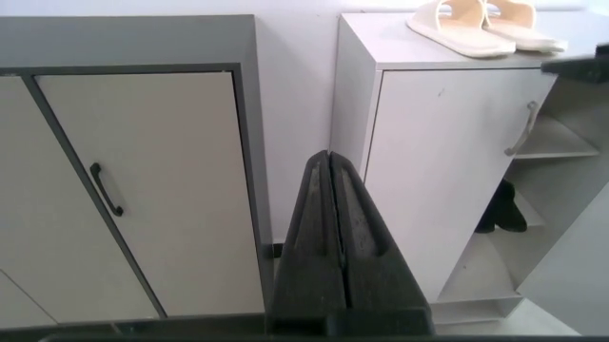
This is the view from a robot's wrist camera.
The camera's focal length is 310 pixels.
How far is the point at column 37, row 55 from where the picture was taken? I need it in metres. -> ~0.412 m
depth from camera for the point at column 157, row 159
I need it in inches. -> ~18.4 in
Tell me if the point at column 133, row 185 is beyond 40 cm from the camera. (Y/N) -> Y
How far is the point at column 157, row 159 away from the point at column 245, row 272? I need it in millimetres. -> ~308 mm
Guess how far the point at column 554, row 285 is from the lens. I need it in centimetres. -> ~71.0 cm
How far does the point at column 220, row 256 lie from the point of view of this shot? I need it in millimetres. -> ~609 mm
